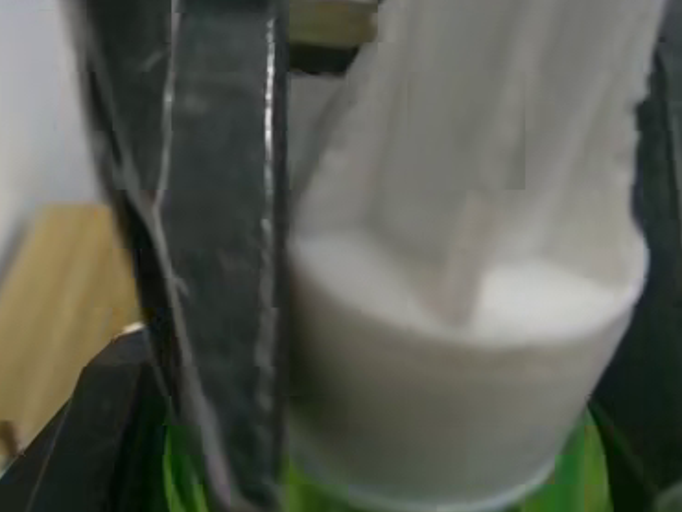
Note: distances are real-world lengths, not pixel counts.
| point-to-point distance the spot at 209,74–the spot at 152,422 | 33 mm. |
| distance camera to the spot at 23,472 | 63 mm. |
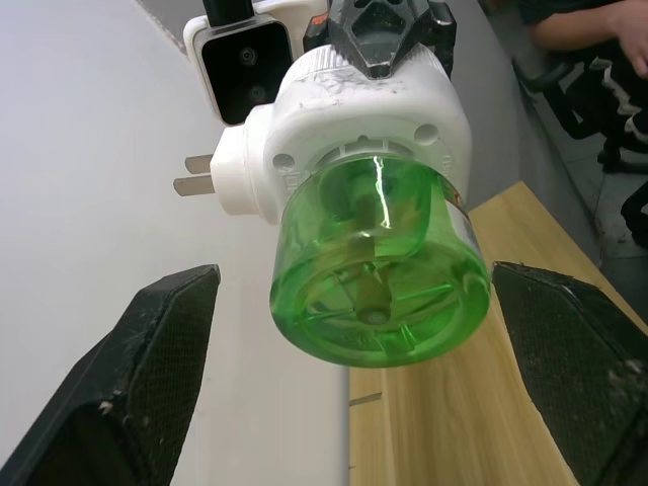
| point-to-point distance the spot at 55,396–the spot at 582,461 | 88 mm. |
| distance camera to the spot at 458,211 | 94 mm. |
